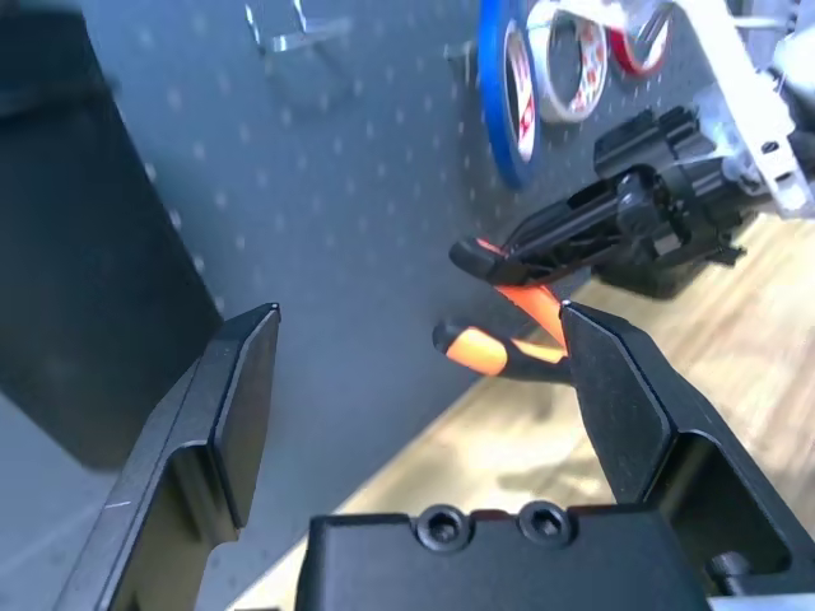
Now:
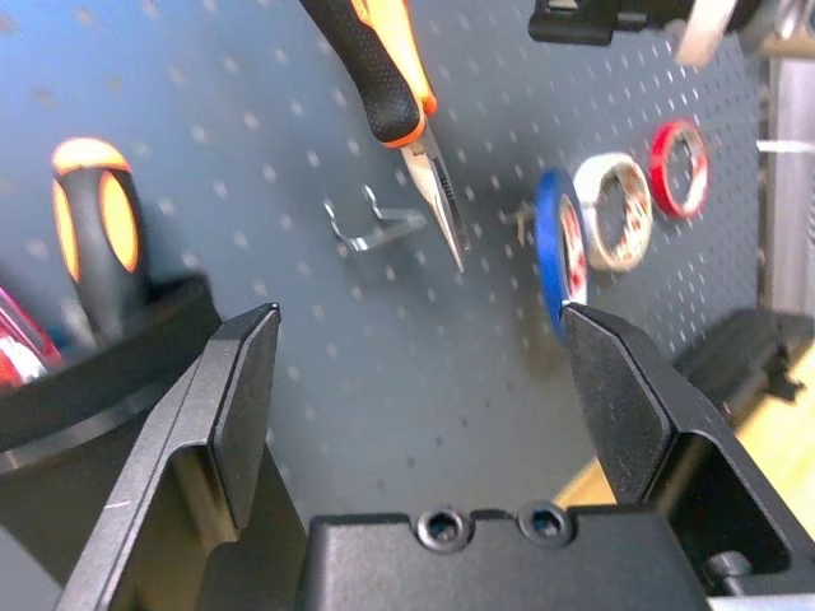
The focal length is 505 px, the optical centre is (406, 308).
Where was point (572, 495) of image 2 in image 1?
hidden
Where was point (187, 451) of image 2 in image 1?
on the gripper
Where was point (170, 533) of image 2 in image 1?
on the gripper
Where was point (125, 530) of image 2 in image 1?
on the gripper
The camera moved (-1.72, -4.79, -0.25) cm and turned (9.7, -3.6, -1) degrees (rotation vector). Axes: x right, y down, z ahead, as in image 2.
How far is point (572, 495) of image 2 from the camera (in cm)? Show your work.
In image 1: hidden, so can't triangulate
Depth by eye ~ 46.6 cm
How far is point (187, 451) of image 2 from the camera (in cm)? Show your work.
In image 1: it moves with the camera, so can't triangulate
Depth by eye ~ 7.8 cm
